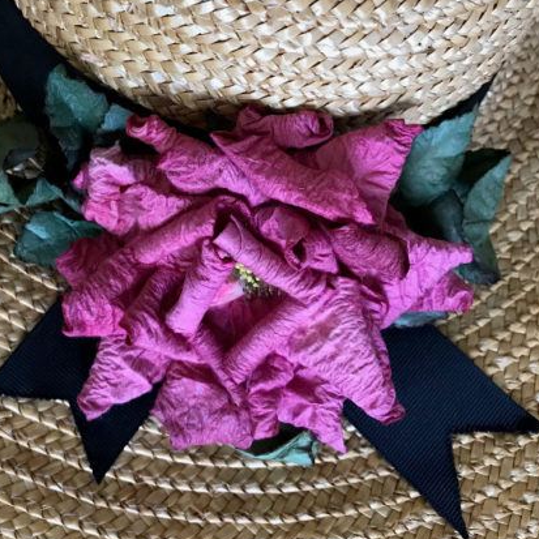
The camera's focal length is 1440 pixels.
would the pink fabric rose located at column 249, row 276 be more than 0.2 metres across
Yes or no?
No.
How far are the pointed ribbon tail located at column 436, row 414 and the green fabric leaf located at column 482, row 212 from each other? A rough figure will do. Tell me briefly.
Around 0.07 metres.
What distance separates the green fabric leaf located at column 482, row 212 from the camera? A rough figure will do. Tell me briefly.
Roughly 0.45 metres.
Estimate the physical length of the crinkled pink petal located at column 294, row 179 from the picture. A rough figure will do. Tell me briefly.
I'd put the crinkled pink petal located at column 294, row 179 at 0.05 metres.
Checking: how far is the pink fabric rose located at column 249, row 276 from my camera right now? A rough figure will do. Tell me briefly.
About 0.42 metres.
